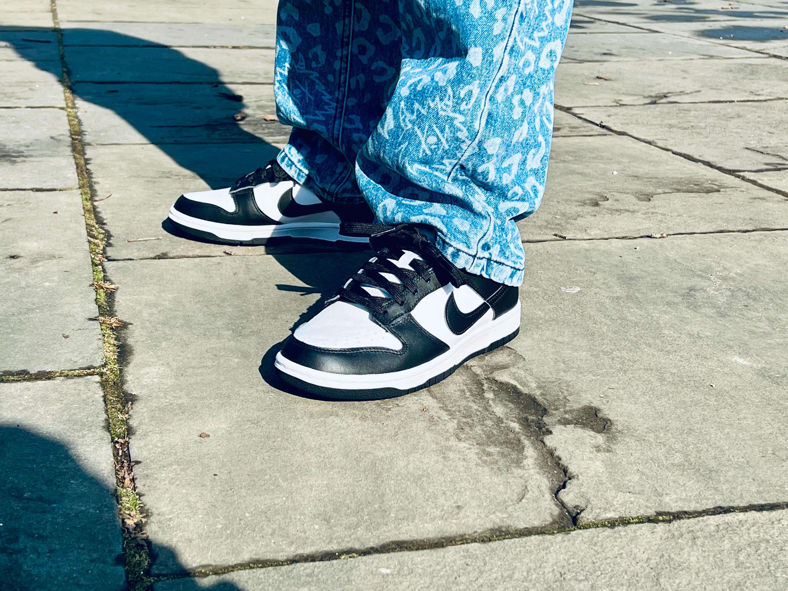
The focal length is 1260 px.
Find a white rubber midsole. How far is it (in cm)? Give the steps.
Pixel: (411, 374)
Endpoints: (277, 367), (515, 329)
Size in the image = √((515 - 277)² + (367 - 329)²) = 241 px
Real size ≈ 24.1 cm
Distance = focal length · real size / size in the image = 1260 · 24.1 / 241 = 126.0 cm
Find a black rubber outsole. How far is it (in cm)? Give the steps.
Pixel: (383, 390)
Endpoints: (284, 381), (518, 333)
Size in the image = √((518 - 284)² + (381 - 333)²) = 239 px
Real size ≈ 23.2 cm
Distance = focal length · real size / size in the image = 1260 · 23.2 / 239 = 122.3 cm
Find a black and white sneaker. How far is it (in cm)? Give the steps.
Pixel: (397, 323)
Endpoints: (277, 368), (515, 287)
Size in the image = √((515 - 277)² + (368 - 287)²) = 251 px
Real size ≈ 25.7 cm
Distance = focal length · real size / size in the image = 1260 · 25.7 / 251 = 129.0 cm
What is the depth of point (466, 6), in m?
1.210
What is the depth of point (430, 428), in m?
1.189
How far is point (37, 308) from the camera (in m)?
1.375
